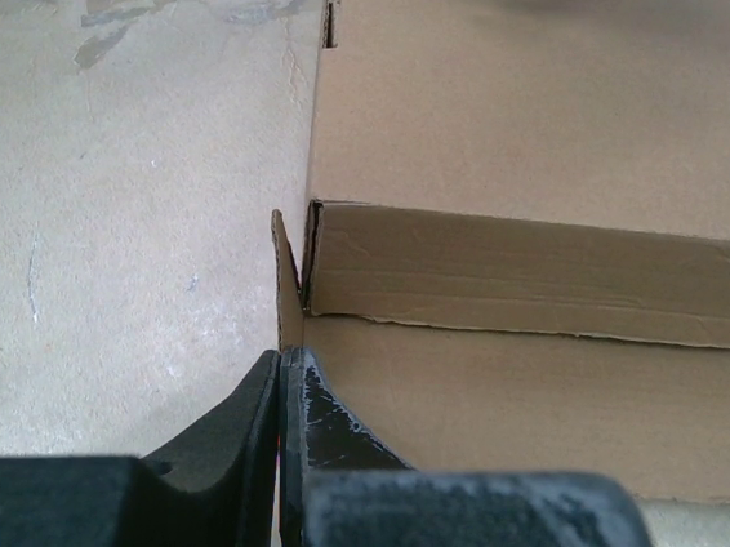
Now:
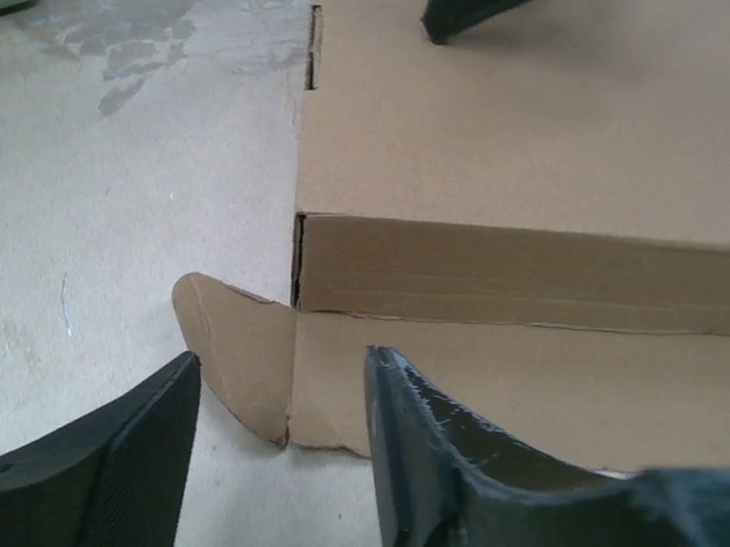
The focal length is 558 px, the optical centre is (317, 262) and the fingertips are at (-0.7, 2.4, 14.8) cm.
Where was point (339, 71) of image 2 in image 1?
[364, 25]
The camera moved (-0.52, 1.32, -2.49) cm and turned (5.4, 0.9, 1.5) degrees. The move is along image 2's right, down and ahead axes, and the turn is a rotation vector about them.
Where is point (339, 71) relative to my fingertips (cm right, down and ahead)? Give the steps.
Match in image 1: (364, 25)
Lens distortion: small
Corrected for the turn = (364, 25) rotated by (-5.4, -0.9, -1.5) degrees = (348, 84)
Parallax in y = 84 - 71 = 13 px
Pixels from centre = 84 - 262 = -178 px
Depth = (focal length * move down - pixels from centre * move ahead) / parallax = (558 * 1.32 - (-178) * (-2.49)) / 13 = (736.56 - 443.22) / 13 = 293.34 / 13 = 22.6 cm
Right of the camera = (x - centre x) * depth / focal length = (339 - 317) * 22.6 / 558 = 0.9 cm
Down from the camera = (y - centre y) * depth / focal length = (71 - 262) * 22.6 / 558 = -7.7 cm
Offset = (right, down, depth) - fingertips = (0.9, -7.7, 22.6) - (-0.7, 2.4, 14.8) = (1.6, -10.1, 7.8) cm
Is that point where the fingertips would close? no
